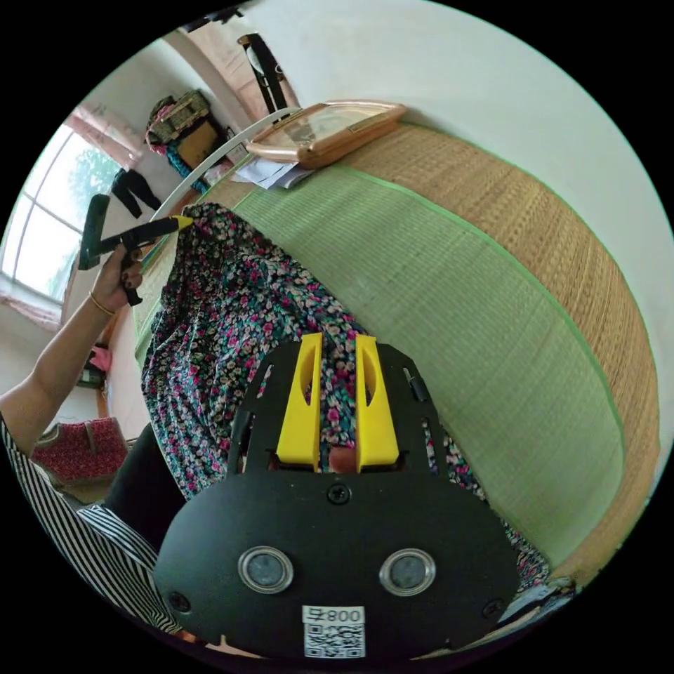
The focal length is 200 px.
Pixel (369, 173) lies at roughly 9.7 inches from the camera.
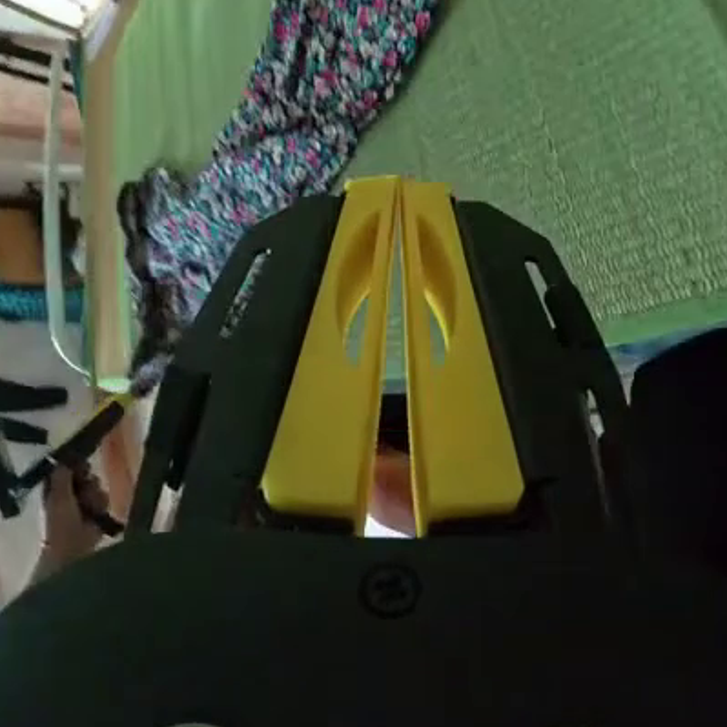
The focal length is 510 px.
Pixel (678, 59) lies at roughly 7.0 inches from the camera.
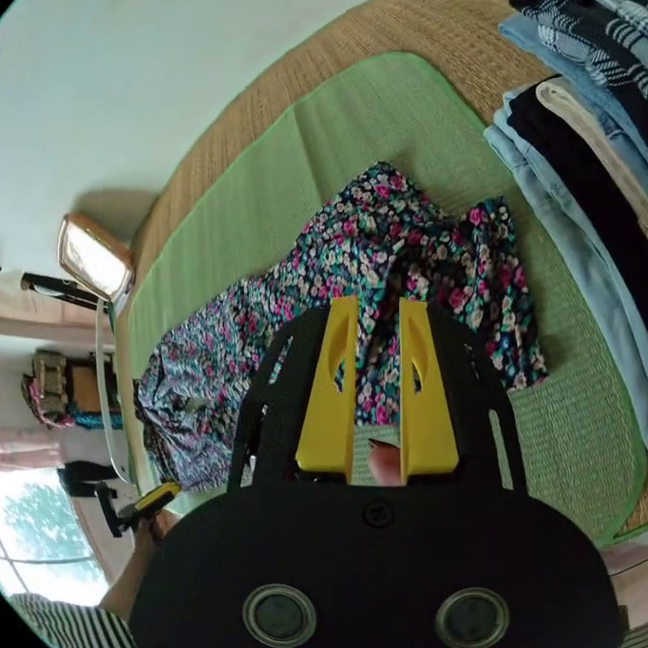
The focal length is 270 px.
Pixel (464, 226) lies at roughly 7.0 inches from the camera.
